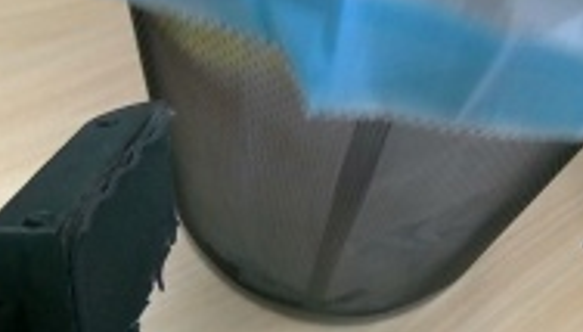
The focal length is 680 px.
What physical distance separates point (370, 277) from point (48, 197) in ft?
0.746

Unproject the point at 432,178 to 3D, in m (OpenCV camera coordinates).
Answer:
(0.046, 0.004, 0.217)

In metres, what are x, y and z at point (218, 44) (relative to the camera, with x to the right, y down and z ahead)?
(-0.020, -0.034, 0.188)

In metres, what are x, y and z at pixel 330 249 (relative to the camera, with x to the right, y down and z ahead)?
(0.016, 0.032, 0.265)

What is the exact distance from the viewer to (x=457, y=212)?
0.243 m

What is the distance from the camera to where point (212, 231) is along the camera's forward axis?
0.994ft

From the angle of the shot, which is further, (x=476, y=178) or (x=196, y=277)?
(x=196, y=277)

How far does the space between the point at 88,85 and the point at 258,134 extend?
0.231m

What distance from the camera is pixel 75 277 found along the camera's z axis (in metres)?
0.072

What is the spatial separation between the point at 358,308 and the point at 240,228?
8.5 centimetres

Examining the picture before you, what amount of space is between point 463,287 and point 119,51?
0.831 feet

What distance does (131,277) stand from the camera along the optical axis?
8.6cm

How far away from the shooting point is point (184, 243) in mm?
363

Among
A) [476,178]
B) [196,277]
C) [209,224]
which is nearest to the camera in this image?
[476,178]

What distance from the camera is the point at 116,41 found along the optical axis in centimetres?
43.4

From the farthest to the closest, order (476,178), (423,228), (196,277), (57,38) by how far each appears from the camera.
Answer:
(57,38)
(196,277)
(423,228)
(476,178)

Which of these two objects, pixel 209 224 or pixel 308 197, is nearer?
pixel 308 197

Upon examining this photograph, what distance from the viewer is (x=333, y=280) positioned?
0.293 meters

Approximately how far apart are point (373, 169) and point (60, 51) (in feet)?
0.927

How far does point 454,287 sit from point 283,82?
0.216 metres

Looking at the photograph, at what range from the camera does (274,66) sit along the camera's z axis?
185 mm

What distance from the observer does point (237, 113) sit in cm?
21.1
